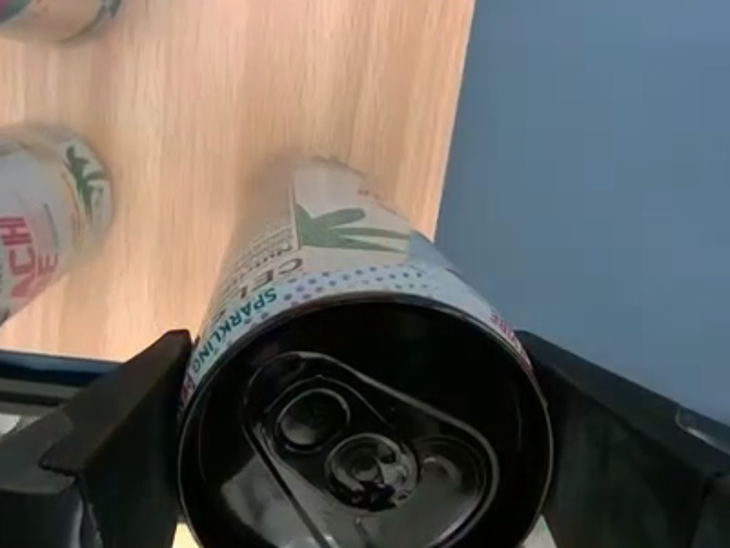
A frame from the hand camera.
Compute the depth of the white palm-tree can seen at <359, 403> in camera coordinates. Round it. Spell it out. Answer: three inches
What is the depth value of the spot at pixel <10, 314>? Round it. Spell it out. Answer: six inches
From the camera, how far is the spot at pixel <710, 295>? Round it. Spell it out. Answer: eleven inches
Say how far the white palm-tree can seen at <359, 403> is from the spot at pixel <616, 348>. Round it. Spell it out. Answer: nine inches
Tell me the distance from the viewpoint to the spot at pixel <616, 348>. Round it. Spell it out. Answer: eleven inches
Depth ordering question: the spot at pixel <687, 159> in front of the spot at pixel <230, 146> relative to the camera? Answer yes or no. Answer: no
